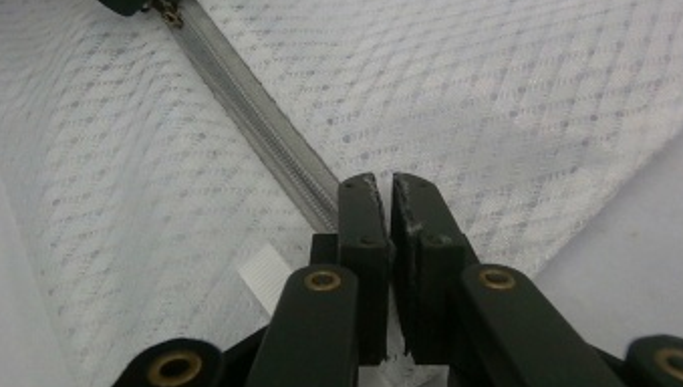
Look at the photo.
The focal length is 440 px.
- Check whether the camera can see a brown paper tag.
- no
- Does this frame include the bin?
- no
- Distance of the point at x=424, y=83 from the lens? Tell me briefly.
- I'd estimate 131 mm.
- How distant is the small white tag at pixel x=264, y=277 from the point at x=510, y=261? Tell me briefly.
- approx 51 mm
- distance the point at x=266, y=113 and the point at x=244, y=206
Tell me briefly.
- About 33 mm apart.
